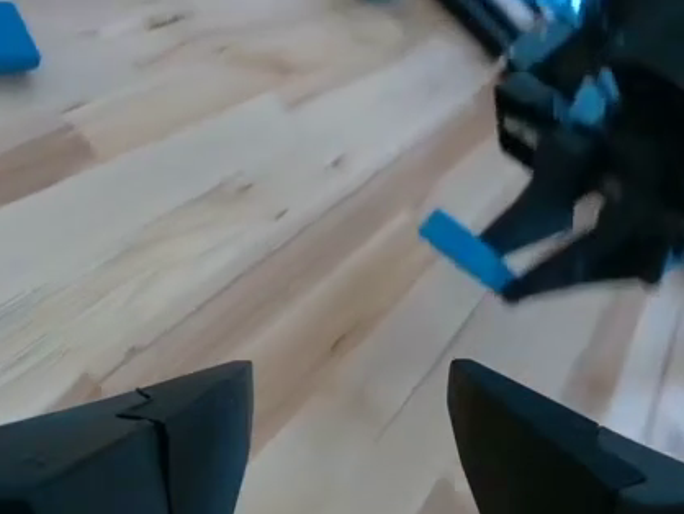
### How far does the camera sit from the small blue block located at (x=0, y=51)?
About 10.9 inches.

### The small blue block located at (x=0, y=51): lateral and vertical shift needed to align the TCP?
Left: 6.7 inches; up: 3.2 inches.

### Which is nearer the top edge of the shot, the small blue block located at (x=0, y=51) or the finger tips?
The small blue block located at (x=0, y=51).

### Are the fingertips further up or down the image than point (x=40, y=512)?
Up.

